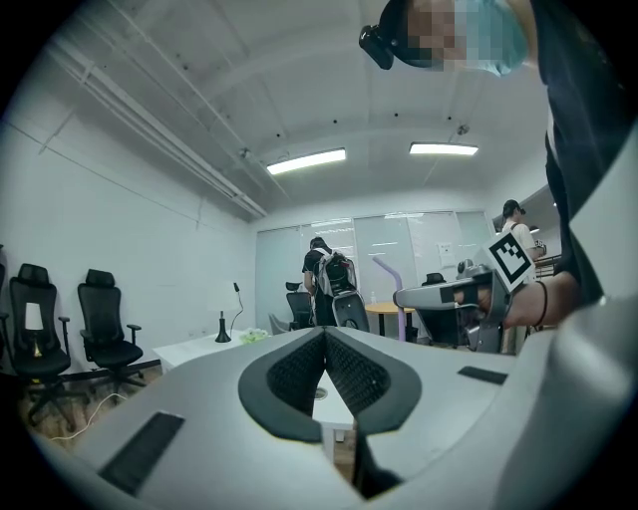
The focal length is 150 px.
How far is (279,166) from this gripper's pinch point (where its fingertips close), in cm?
249.7

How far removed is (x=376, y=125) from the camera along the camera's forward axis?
2.046 meters

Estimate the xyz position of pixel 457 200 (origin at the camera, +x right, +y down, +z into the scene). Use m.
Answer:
(2.947, -1.154, 2.503)

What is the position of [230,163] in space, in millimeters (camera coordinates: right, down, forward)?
(-1910, -1909, 2626)

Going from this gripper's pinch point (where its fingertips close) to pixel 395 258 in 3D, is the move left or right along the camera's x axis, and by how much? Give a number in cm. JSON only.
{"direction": "right", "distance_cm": 137.3}

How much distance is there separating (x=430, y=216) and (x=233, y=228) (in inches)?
163.03

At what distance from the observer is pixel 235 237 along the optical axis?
119.77 inches

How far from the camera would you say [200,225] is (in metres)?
2.173

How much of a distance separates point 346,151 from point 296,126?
1083mm

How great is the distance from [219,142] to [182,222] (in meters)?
1.418

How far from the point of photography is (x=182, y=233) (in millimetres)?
1826

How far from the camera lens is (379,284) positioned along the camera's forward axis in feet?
8.569

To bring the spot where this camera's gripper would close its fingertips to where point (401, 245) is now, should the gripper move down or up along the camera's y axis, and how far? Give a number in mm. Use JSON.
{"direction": "up", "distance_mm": 210}

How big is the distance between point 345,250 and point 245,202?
225.3 centimetres

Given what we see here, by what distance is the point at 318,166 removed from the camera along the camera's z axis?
3.097m

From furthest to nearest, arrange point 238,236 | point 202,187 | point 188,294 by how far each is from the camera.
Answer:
point 238,236, point 202,187, point 188,294

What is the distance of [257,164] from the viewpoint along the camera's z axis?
2836 millimetres

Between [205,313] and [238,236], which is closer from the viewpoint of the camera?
[205,313]

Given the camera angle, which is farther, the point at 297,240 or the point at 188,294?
the point at 297,240

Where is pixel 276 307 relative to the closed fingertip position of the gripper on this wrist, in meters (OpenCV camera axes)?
(-0.934, 1.066, 2.857)

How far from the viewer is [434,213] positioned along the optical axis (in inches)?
102.43

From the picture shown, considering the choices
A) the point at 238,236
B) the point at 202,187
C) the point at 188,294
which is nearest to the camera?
the point at 188,294

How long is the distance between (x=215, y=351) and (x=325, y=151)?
2.390 meters

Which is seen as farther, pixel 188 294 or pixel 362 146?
pixel 362 146

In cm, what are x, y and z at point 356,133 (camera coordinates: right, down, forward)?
(60.3, -205.5, 213.8)

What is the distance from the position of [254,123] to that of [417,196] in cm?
345.4

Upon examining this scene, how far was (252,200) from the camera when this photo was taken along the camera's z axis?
2799 millimetres
